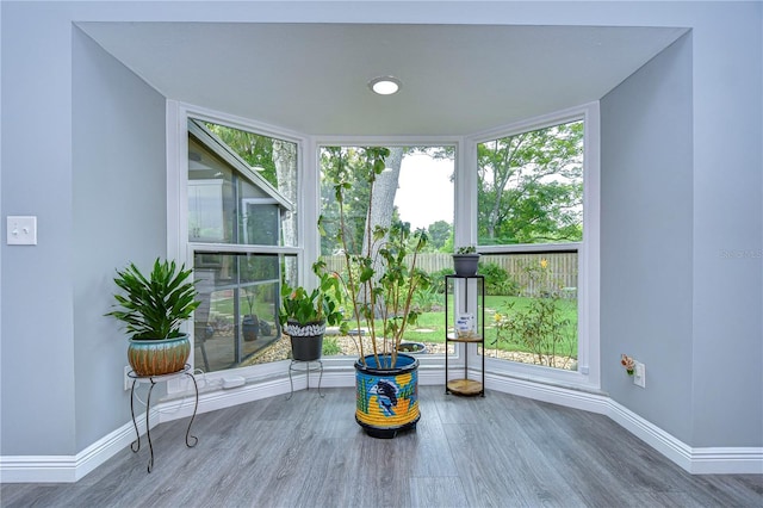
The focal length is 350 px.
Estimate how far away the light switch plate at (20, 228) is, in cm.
165.4
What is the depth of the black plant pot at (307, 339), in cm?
256.6
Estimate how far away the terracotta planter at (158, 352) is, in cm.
174.2
